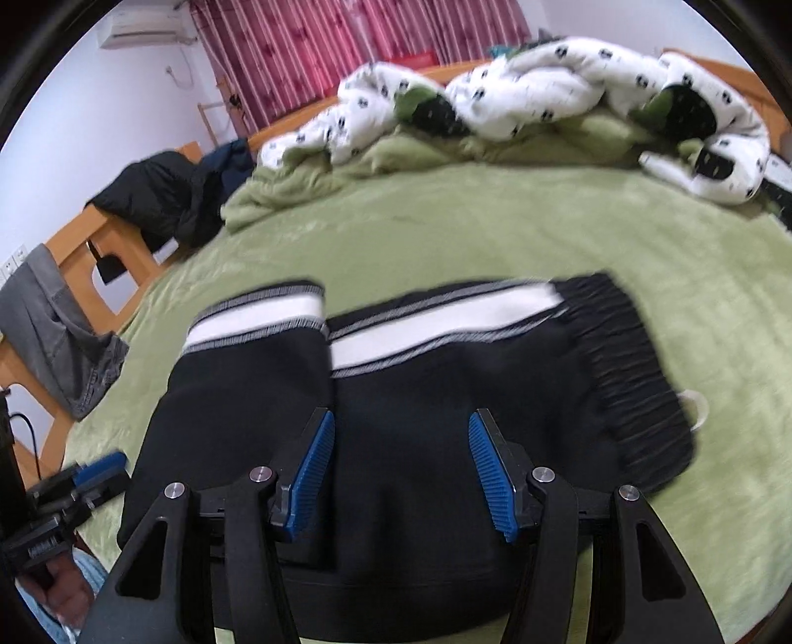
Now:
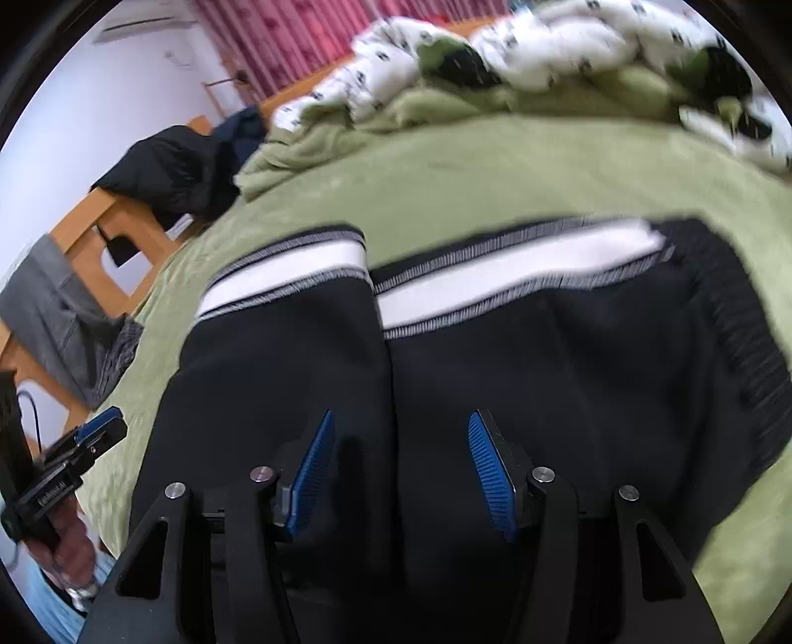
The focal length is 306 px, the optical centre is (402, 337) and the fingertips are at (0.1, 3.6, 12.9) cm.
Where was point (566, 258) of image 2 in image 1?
[474, 318]
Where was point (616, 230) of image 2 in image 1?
[521, 293]
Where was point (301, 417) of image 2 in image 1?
[266, 434]
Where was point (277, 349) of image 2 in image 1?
[250, 382]
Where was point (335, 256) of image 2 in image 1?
[299, 308]
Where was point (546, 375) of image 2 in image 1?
[449, 409]
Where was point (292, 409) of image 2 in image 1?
[260, 429]
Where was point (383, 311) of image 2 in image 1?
[333, 354]
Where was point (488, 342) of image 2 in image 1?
[408, 383]
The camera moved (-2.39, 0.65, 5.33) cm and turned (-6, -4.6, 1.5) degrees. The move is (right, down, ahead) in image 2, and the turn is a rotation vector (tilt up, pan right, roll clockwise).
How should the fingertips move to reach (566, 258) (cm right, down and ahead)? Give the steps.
Match in image 1: (474, 318)
Lens distortion: too large to triangulate
Depth ≈ 14.9 cm
Right of the camera ≈ 9.2 cm
Down from the camera ≈ -4.4 cm
Offset = (right, down, depth) − fingertips = (9.2, -4.4, 14.9) − (0.1, 3.6, 12.9) = (9.1, -8.0, 2.0) cm
Is that point where the fingertips would close? no
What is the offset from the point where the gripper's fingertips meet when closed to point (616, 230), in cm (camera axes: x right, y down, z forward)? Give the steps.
Match in image 1: (521, 293)
Lens distortion: too large to triangulate
Depth ≈ 13.5 cm
Right of the camera ≈ 12.2 cm
Down from the camera ≈ -6.1 cm
Offset = (right, down, depth) − fingertips = (12.2, -6.1, 13.5) − (0.1, 3.6, 12.9) = (12.1, -9.7, 0.6) cm
Is that point where the fingertips would close? no
